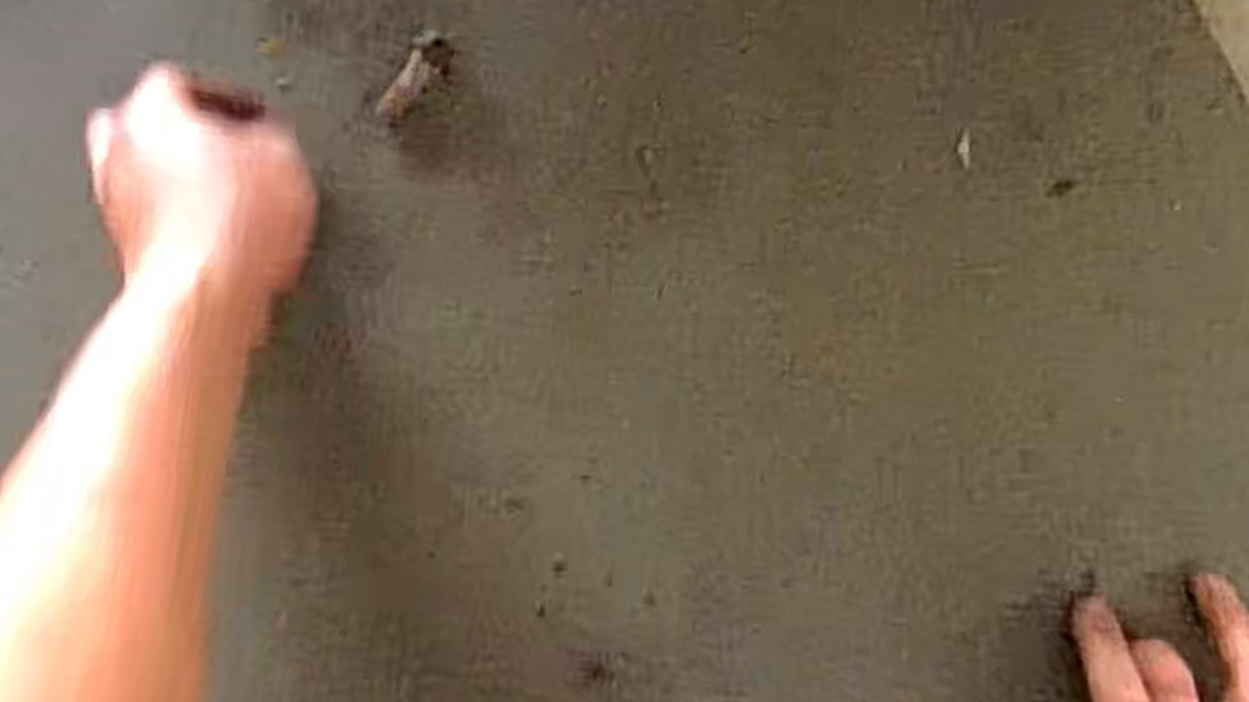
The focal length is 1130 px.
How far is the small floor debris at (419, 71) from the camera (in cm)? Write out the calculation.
Edges: (444, 34), (389, 124)
Real size ≈ 4.8 cm
Apparent size = √((444 − 389)² + (124 − 34)²) = 105 px
Distance = focal length × real size / apparent size = 1130 × 4.8 / 105 = 51.7 cm
